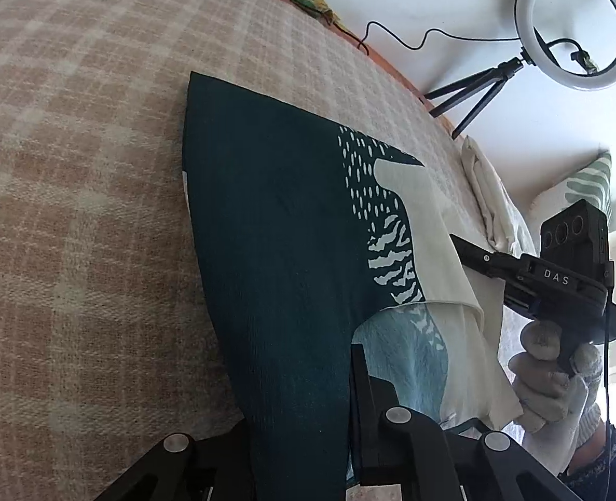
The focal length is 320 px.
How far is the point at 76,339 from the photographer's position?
8.3 cm

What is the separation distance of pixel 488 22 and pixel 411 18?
0.454ft

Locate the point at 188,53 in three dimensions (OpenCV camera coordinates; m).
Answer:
(-0.079, -0.127, 0.167)

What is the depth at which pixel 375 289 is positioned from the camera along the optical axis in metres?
0.168

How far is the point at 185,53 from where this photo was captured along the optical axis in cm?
16.5

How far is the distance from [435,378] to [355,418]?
113mm

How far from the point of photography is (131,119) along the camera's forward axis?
0.127 m

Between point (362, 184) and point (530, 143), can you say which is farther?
point (530, 143)

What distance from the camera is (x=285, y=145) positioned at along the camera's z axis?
17.2 cm

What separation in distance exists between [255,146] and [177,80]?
64mm

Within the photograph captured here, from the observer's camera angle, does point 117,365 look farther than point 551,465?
No

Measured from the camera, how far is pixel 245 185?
0.484 ft

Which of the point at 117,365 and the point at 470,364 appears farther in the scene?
the point at 470,364

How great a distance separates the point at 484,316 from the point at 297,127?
0.189 metres

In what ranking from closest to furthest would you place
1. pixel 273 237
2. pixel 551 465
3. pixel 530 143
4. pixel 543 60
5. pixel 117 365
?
pixel 117 365, pixel 273 237, pixel 551 465, pixel 543 60, pixel 530 143

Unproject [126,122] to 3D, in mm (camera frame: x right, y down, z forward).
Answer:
(-86, -61, 125)

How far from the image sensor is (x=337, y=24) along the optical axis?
0.380 m

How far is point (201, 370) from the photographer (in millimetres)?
106

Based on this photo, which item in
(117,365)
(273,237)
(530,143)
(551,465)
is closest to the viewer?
(117,365)

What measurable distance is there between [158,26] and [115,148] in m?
0.117

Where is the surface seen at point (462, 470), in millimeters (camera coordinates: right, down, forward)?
(36, 52, 56)

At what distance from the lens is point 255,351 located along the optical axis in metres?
0.110

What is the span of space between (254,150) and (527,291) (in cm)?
21.8
